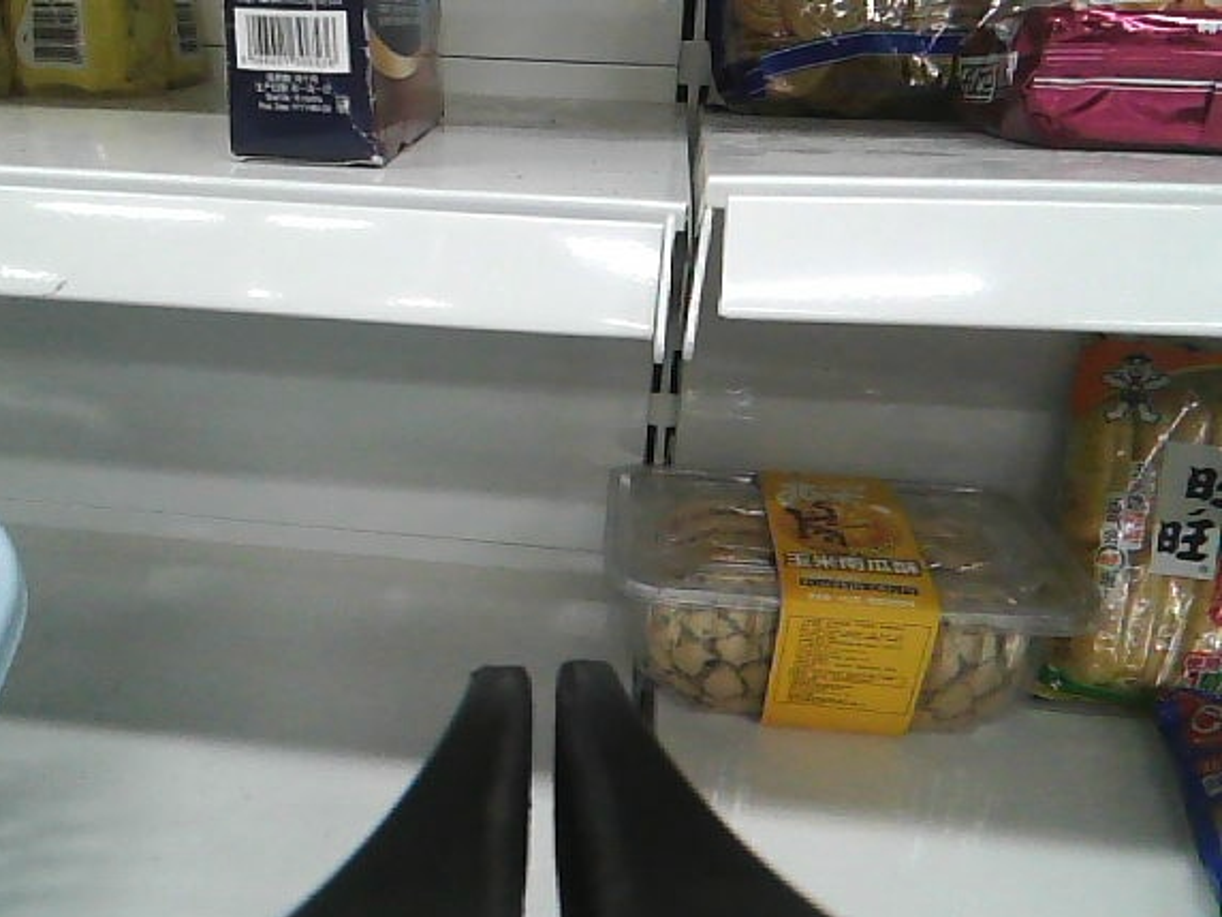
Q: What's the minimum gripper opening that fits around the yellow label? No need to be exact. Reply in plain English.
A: The physical width of the yellow label comes out to 0.07m.
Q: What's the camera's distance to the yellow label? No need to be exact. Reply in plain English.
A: The camera is separated from the yellow label by 0.50m.
